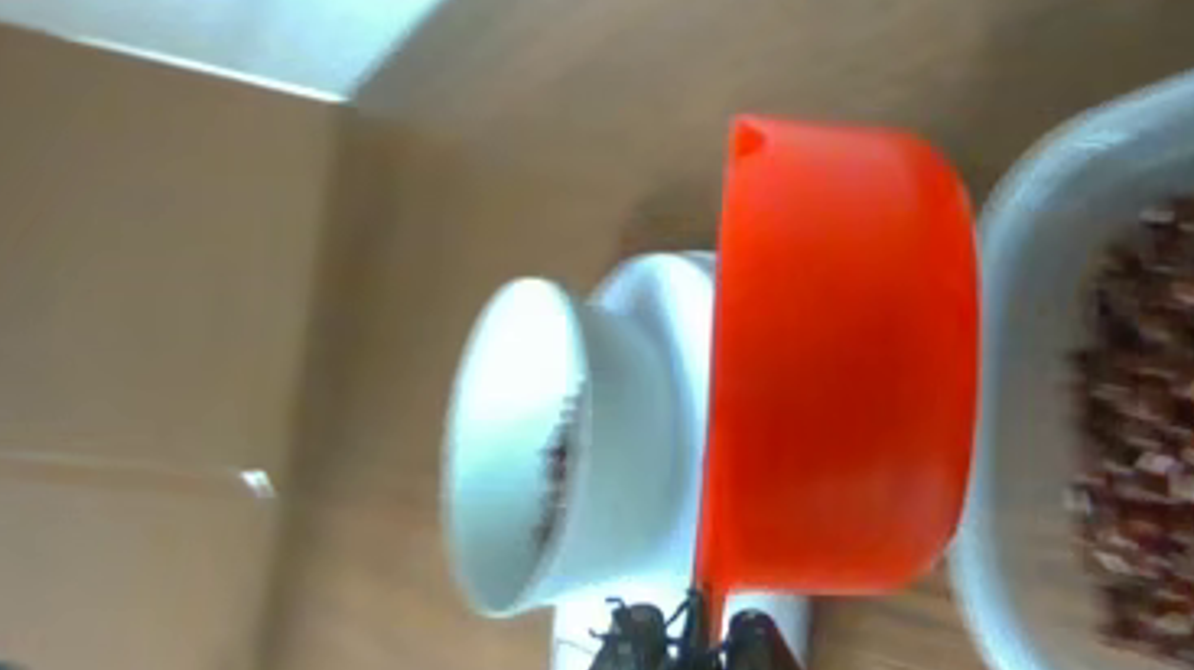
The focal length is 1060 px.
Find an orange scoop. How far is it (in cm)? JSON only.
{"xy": [841, 401], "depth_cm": 9.8}
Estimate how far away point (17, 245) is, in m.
1.000
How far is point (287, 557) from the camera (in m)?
1.027
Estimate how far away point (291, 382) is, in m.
1.117
